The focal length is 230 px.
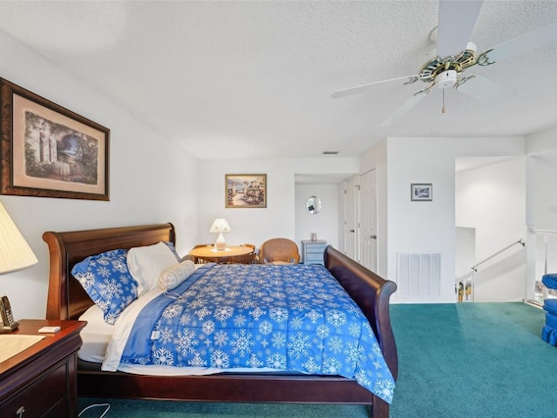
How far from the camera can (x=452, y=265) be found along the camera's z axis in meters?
3.50

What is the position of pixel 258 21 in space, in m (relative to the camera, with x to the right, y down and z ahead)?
(-0.11, -1.02, 1.27)

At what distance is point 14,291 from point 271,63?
7.07ft

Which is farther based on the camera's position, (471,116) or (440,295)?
(440,295)

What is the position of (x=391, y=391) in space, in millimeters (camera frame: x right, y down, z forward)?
(667, 1086, 1406)

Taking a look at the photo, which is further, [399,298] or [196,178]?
[196,178]

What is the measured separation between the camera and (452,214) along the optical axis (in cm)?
352

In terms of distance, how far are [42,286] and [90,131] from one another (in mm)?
1218

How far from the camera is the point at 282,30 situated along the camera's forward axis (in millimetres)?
1343

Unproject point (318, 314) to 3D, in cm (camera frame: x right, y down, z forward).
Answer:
(25, 68, 151)

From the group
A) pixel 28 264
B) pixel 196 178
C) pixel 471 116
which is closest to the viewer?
pixel 28 264

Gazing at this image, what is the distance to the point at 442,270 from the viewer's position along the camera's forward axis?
11.5 feet

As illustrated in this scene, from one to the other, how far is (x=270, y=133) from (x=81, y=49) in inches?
80.5

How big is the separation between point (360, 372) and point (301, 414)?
52 cm

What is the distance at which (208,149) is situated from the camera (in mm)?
3851

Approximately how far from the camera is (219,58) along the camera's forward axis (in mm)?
1564

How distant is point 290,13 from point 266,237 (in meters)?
3.79

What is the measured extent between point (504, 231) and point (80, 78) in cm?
613

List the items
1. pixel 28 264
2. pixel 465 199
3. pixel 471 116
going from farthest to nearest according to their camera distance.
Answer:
pixel 465 199
pixel 471 116
pixel 28 264

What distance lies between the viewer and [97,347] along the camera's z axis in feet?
4.82

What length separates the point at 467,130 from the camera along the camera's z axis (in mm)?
3234

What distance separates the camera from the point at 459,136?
139 inches

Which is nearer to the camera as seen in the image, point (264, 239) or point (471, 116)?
point (471, 116)
